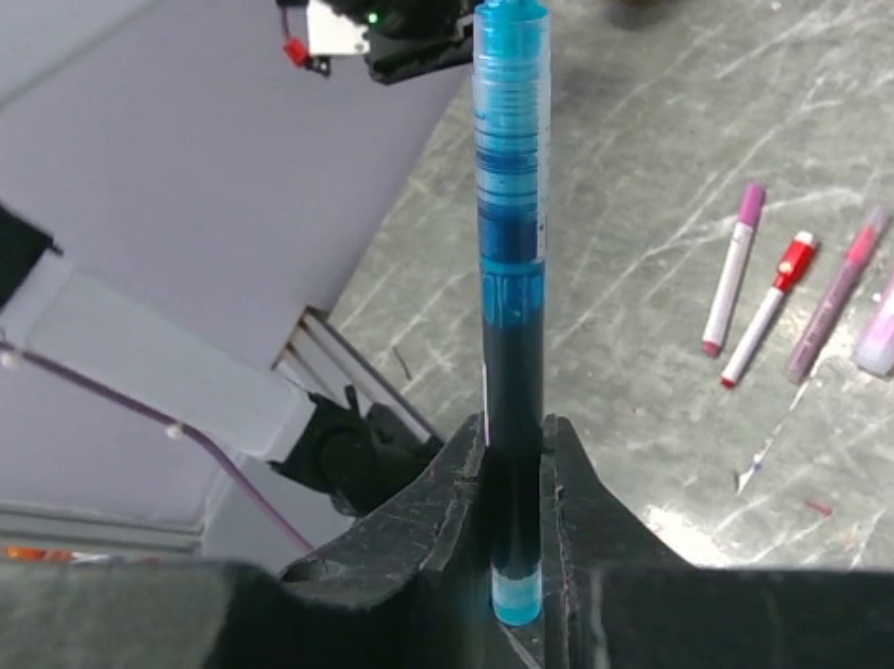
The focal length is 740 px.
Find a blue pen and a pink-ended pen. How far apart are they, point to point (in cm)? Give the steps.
Blue pen: at (512, 87), depth ≈ 9.1 cm
Pink-ended pen: at (753, 196), depth ≈ 51.2 cm
Offset across the image ≈ 16.4 cm
Depth offset = 51.2 − 9.1 = 42.1 cm
Straight-line distance = √(offset across the image² + depth offset²) = √(16.4² + 42.1²) = 45.2 cm
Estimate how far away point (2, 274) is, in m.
0.380
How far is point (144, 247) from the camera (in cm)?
70.1
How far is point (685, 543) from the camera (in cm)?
47.3
